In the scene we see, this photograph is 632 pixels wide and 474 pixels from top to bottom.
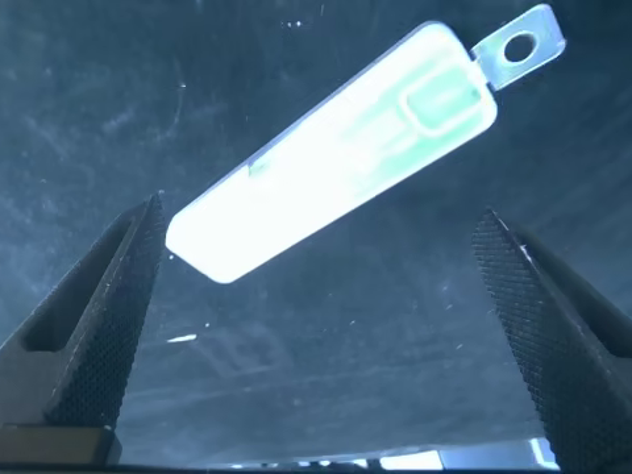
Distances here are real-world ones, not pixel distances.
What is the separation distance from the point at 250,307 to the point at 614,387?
0.163 meters

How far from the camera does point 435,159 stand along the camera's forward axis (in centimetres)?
15.5

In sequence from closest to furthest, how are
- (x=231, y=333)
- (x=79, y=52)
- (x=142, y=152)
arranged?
(x=79, y=52) → (x=142, y=152) → (x=231, y=333)

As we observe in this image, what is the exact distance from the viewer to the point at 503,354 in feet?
0.802

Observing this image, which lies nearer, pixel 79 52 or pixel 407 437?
pixel 79 52

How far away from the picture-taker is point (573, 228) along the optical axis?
177mm

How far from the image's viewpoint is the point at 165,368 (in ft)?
0.836

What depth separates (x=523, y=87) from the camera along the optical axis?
0.450 feet

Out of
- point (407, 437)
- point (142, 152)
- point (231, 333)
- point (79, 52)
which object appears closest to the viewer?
point (79, 52)

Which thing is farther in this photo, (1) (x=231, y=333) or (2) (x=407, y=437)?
(2) (x=407, y=437)

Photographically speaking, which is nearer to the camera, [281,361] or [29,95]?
[29,95]

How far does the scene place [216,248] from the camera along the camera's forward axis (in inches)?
6.60

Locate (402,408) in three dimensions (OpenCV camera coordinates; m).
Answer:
(0.058, 0.116, 0.292)

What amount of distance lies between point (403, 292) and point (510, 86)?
103 mm

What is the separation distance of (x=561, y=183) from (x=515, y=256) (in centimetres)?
7.8

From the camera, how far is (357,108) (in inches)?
5.16

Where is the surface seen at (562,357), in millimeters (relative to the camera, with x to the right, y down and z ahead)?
(47, 23, 84)

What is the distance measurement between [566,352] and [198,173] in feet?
0.411

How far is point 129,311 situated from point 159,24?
0.269 ft

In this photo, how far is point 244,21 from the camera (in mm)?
120

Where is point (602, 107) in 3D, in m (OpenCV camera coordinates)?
(0.090, -0.041, 0.141)

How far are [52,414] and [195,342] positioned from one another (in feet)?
0.583

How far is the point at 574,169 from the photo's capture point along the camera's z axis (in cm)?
15.7
